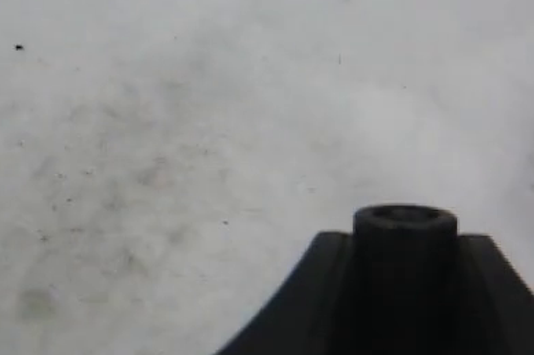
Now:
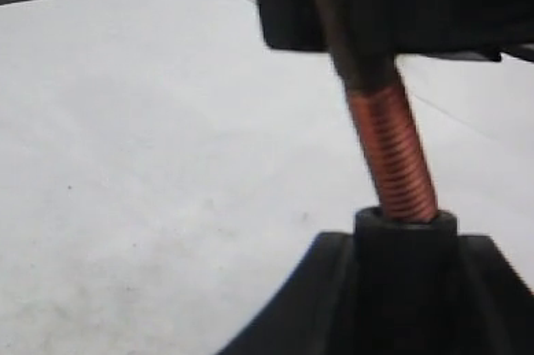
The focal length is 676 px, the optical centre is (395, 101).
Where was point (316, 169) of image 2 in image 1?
out of view
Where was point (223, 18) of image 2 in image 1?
out of view
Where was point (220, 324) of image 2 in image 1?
[266, 113]
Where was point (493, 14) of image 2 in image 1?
moved
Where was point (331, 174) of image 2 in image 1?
out of view
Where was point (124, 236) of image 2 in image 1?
[162, 31]
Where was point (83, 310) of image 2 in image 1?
[132, 108]
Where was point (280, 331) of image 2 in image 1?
on the gripper
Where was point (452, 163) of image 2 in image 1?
out of view
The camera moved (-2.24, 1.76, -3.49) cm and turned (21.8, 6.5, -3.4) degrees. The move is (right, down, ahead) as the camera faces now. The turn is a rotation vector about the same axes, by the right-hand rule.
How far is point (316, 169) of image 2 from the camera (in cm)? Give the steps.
Match in image 1: out of view, so can't triangulate
Depth ≈ 56.0 cm
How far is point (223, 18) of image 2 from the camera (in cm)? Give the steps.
Match in image 1: out of view, so can't triangulate
Depth ≈ 75.7 cm
